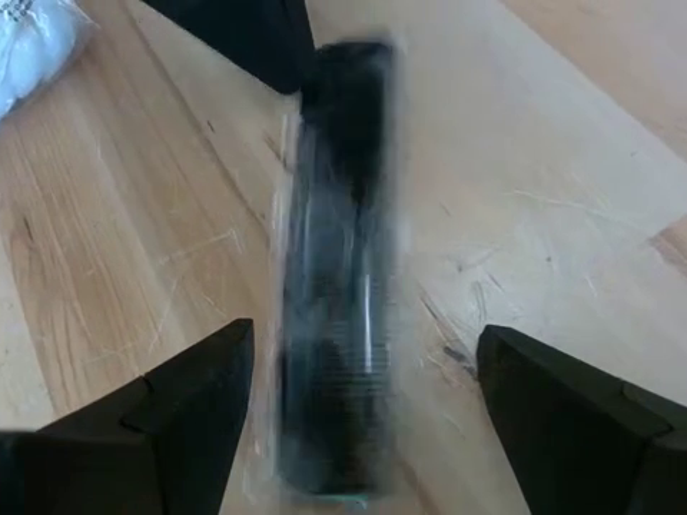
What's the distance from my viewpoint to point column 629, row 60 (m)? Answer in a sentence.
The distance between the lens and point column 629, row 60 is 0.127 m.
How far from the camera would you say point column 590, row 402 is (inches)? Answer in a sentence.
The range from the camera to point column 590, row 402 is 2.7 in.
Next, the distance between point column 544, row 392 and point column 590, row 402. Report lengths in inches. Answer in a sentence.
Going straight from point column 544, row 392 to point column 590, row 402 covers 0.4 in.
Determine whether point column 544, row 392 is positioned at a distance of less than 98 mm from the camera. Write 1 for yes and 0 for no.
1
